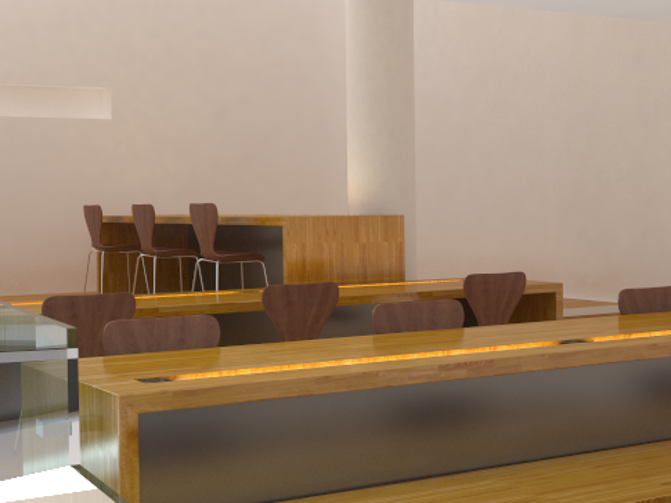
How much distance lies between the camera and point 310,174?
429 inches

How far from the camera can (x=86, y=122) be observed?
989 cm

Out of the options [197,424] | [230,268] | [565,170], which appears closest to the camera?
[197,424]

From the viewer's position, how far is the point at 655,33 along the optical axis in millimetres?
7693

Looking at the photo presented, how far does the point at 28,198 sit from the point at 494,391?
270 inches

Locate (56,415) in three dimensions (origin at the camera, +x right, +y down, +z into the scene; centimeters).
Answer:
(-67, 39, 300)

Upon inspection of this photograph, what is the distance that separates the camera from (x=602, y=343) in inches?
149

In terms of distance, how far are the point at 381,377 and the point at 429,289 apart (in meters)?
3.03

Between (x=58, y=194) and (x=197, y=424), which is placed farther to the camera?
(x=58, y=194)

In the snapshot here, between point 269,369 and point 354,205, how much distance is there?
427cm

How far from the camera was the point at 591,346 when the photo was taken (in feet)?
12.2

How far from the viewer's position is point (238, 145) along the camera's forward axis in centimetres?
1055

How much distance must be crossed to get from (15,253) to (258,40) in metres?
2.74

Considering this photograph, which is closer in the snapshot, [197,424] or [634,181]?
[197,424]

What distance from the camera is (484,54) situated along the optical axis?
9.29 meters

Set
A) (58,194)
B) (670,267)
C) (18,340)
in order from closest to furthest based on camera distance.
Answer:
(18,340) < (670,267) < (58,194)

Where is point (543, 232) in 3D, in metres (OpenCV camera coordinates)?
(1.49, -0.13, 8.75)

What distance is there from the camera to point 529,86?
8.83 meters

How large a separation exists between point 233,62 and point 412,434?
24.7 ft

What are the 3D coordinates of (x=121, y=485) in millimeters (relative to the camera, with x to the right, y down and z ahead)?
(-505, 555, 2949)

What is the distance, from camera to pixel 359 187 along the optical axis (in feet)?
24.8

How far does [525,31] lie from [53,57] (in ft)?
12.1
